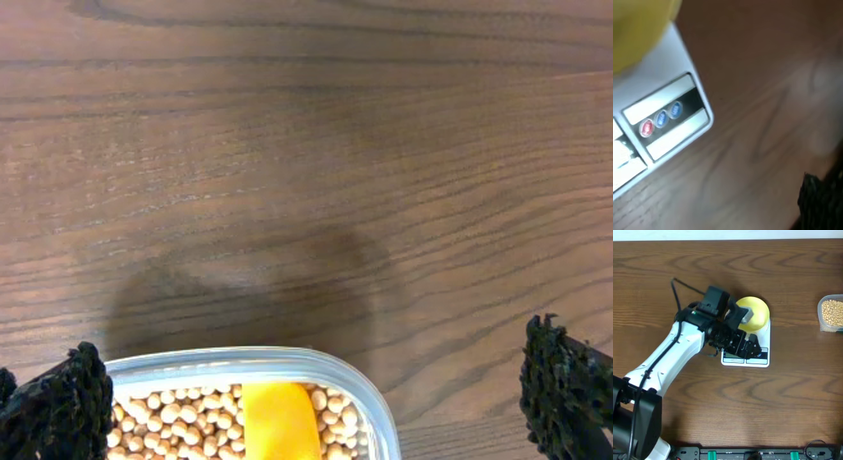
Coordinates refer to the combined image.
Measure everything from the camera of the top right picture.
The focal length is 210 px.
With 5.7 centimetres more along my pointing direction, would I still be short of the scale located at (668, 64)? Answer: Yes
teleop check: sideways distance from claw to the scale located at (668, 64)? (Unit: centimeters) No need to be exact. Answer: 3 to the left
